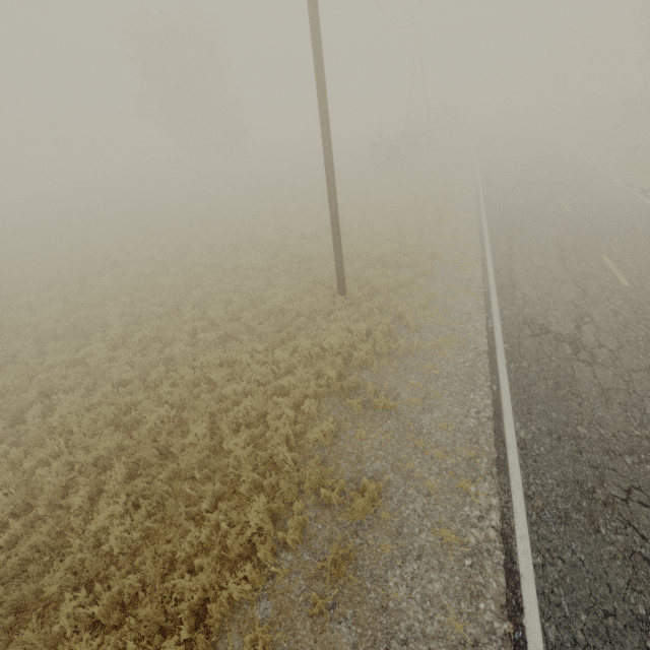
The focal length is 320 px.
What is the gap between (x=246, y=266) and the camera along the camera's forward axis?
14.7 meters

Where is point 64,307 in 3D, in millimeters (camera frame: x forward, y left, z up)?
(12914, 10351, 706)

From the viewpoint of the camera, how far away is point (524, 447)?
19.6 ft

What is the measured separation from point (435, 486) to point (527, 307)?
21.1 feet

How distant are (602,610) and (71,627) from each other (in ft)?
24.0

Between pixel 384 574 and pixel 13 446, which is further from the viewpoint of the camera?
pixel 13 446

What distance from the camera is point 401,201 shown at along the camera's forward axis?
19.1 metres

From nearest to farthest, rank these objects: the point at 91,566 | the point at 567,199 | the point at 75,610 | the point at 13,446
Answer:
the point at 75,610
the point at 91,566
the point at 13,446
the point at 567,199

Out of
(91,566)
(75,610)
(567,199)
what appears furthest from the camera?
(567,199)

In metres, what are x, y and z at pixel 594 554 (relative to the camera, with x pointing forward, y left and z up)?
(4.54, -3.77, -3.20)

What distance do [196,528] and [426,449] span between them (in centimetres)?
435

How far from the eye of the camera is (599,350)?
302 inches

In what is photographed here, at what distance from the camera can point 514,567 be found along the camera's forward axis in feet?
15.0

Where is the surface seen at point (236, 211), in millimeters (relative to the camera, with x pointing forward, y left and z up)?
(22094, 6041, 7698)

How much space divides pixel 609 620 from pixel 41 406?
38.0 ft

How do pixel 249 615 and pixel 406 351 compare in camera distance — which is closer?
pixel 249 615

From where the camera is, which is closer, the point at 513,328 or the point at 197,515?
the point at 197,515

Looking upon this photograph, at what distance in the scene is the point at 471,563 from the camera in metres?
4.76

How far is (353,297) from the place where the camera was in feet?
36.8

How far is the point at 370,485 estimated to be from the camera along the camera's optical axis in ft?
17.9

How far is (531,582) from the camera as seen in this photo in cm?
440
